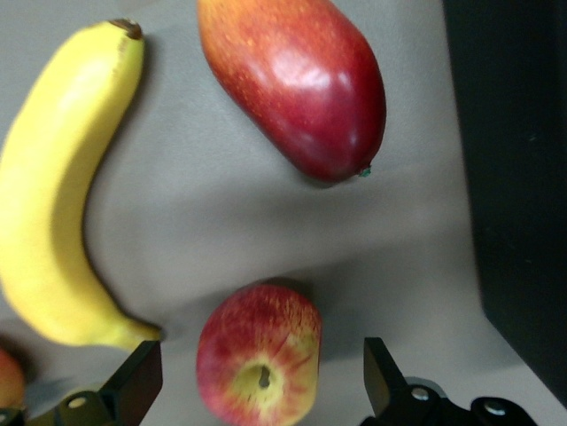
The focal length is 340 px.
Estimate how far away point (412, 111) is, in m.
0.198
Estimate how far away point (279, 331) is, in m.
0.165
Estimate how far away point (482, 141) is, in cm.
17.5
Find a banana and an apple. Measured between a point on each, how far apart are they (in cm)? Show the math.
Banana: pixel (66, 123), depth ≈ 16.5 cm
Apple: pixel (260, 337), depth ≈ 16.2 cm
Difference in the image plane ≈ 13.9 cm
Depth difference = 16.5 - 16.2 = 0.3 cm
Distance = √(difference in the image plane² + depth difference²) = √(13.9² + 0.3²) = 13.9 cm
